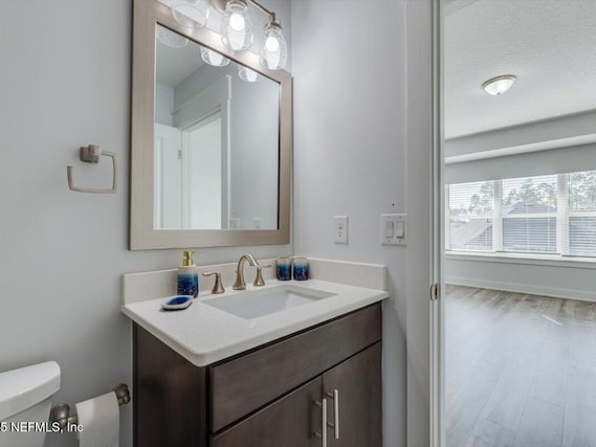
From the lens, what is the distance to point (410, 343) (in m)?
1.05

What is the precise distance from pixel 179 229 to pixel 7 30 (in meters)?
0.71

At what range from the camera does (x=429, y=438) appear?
3.25ft

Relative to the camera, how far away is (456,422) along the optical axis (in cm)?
163

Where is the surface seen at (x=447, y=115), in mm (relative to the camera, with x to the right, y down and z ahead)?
(2095, -1507, 3901)

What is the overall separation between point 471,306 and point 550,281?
158 centimetres

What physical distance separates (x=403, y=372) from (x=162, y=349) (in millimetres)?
868

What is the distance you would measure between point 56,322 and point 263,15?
1.54 m

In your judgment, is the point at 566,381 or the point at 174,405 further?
the point at 566,381

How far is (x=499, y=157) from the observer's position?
4791 mm

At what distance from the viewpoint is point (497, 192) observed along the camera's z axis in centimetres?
487

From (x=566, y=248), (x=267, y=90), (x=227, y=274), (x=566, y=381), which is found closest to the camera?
(x=227, y=274)

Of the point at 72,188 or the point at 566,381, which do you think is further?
the point at 566,381

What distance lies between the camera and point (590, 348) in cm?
251

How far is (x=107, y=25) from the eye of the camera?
0.93 metres

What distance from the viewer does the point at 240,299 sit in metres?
1.14

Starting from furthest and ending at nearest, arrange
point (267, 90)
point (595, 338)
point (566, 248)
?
point (566, 248) > point (595, 338) > point (267, 90)

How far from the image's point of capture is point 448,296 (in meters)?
4.38

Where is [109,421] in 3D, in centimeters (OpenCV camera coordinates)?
(-54, 56, 81)

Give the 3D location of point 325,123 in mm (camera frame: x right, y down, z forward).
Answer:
(134, -491, 1374)

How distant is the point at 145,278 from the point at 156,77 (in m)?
0.73

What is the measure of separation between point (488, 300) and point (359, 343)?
413 centimetres

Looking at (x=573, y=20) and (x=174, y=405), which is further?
(x=573, y=20)
